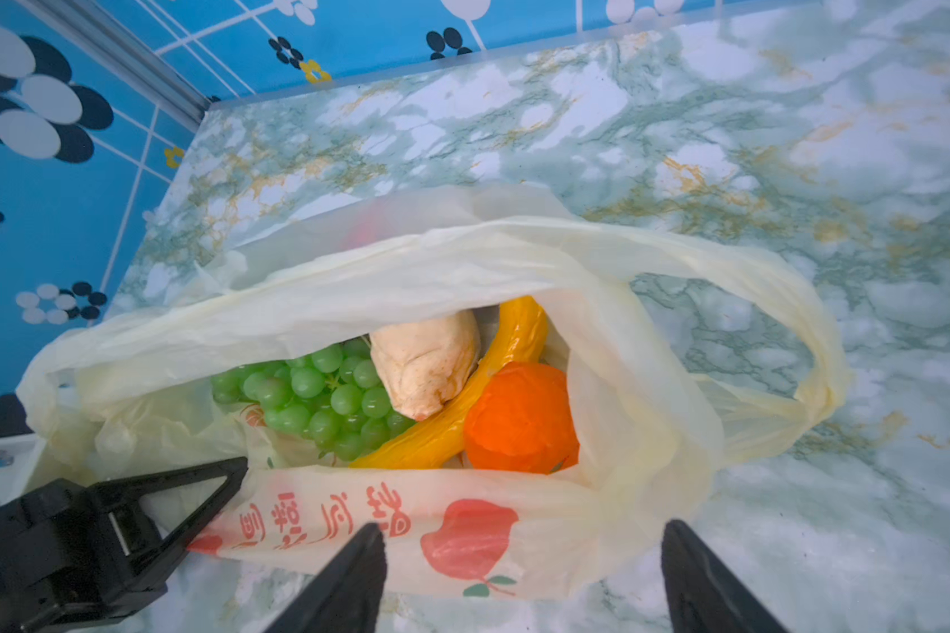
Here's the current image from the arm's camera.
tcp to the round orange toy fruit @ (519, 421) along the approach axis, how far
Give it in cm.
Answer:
9.1 centimeters
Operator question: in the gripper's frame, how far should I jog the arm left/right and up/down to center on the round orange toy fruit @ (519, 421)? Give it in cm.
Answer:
right by 0.2 centimeters, down by 3.8 centimeters
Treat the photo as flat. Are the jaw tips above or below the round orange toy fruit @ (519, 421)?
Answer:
below
